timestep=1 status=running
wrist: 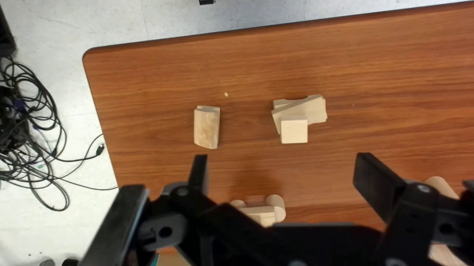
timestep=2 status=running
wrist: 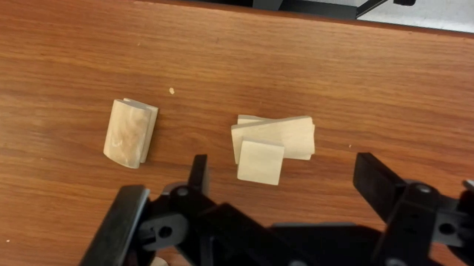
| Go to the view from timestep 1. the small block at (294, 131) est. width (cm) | 3 |
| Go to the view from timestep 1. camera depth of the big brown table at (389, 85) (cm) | 36 |
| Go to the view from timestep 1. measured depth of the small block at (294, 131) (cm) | 34 |
